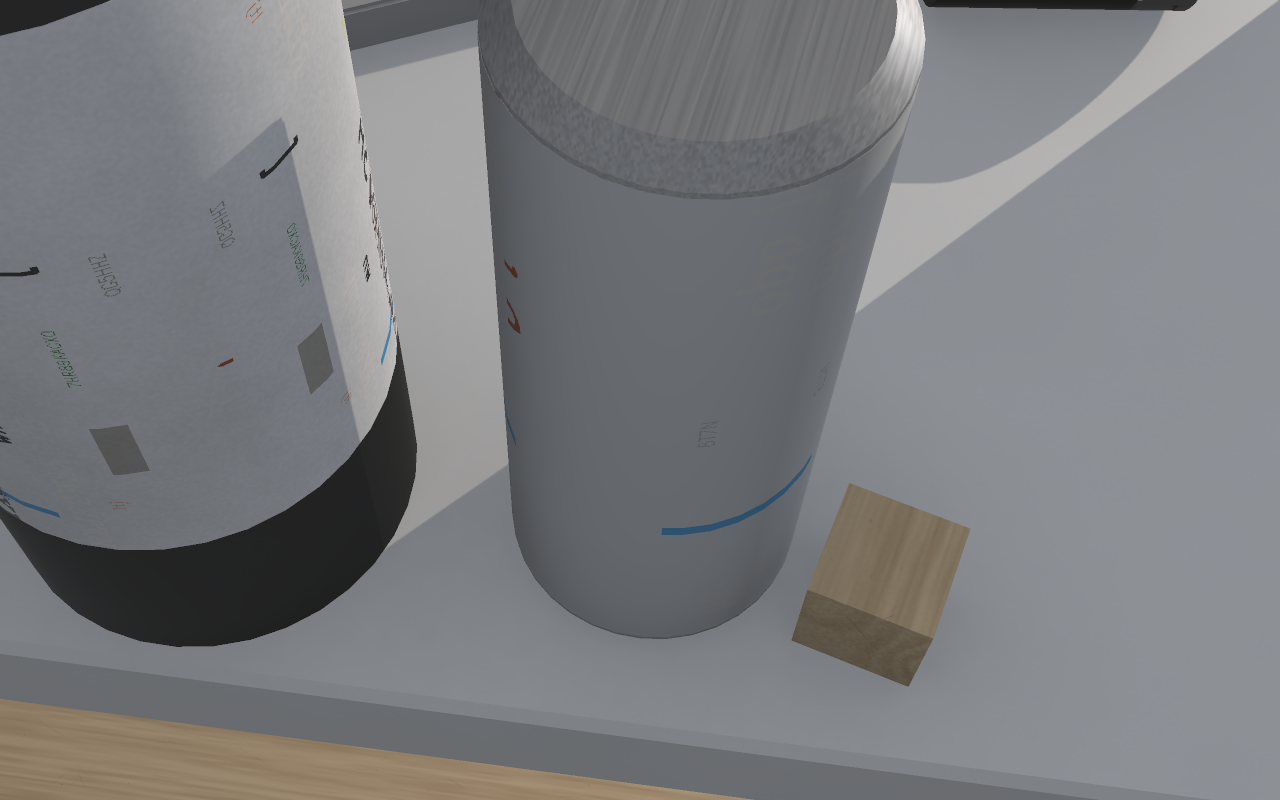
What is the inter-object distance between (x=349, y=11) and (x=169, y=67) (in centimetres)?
18.7

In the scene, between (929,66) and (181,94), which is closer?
(181,94)

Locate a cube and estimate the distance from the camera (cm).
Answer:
[880, 585], 26.2 cm

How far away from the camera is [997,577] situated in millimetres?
289

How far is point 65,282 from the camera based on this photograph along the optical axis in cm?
18.2

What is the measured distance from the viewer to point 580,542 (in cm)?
25.0

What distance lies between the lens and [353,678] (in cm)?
27.4

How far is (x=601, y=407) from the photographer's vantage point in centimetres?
21.1

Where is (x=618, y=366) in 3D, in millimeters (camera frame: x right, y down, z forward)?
(-3, -4, 201)

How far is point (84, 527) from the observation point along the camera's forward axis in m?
0.236

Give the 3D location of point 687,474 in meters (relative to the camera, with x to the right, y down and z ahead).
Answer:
(0.007, 0.011, 0.223)

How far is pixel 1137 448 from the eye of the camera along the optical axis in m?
0.305

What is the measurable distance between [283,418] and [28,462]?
0.036m

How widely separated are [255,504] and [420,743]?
7.2cm

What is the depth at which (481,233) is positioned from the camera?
326mm

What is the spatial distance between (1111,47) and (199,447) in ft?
0.794

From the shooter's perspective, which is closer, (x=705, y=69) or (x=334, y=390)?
(x=705, y=69)

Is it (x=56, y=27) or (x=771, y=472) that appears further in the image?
(x=771, y=472)
